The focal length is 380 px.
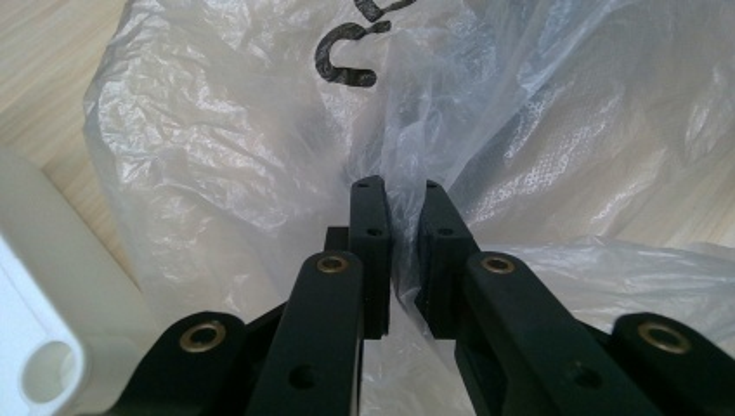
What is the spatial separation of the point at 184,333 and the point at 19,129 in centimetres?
27.1

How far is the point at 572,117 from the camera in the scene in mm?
168

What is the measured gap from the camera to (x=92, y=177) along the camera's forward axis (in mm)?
219

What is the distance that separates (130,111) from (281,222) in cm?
9.0

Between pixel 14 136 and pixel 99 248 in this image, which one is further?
pixel 14 136

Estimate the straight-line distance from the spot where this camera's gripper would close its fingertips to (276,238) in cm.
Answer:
6.4

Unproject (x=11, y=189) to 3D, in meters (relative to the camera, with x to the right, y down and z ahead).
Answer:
(-0.155, -0.008, 0.163)

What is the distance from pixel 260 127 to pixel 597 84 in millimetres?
155

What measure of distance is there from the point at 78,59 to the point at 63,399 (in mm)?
244

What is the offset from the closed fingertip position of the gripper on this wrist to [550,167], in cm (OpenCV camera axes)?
(7.0, -2.0, 5.2)

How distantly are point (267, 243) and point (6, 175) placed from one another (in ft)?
0.423

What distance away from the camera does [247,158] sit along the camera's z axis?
0.165 m

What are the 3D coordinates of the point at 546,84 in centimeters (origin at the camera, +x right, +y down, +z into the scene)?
(8.0, -5.5, 16.7)

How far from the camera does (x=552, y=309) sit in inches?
2.39

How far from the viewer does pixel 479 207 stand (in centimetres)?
15.3

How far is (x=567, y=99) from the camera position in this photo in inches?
6.62

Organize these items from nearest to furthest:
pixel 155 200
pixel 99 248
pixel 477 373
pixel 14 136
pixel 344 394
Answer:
pixel 344 394, pixel 477 373, pixel 155 200, pixel 99 248, pixel 14 136

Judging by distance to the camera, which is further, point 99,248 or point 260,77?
point 99,248

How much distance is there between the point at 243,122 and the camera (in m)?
0.170

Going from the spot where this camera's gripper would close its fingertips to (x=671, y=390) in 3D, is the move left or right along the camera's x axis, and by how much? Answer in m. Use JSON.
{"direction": "right", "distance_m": 0.031}

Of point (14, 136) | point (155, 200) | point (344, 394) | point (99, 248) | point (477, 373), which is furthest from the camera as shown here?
point (14, 136)

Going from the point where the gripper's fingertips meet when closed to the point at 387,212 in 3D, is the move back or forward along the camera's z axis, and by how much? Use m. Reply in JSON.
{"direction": "back", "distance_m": 0.018}

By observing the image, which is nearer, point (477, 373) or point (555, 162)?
point (477, 373)

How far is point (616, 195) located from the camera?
0.173 meters

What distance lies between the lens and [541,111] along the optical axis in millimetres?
166

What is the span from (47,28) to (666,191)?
39.7 cm

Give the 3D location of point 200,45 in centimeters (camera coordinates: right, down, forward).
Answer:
(-8.0, -7.8, 17.9)
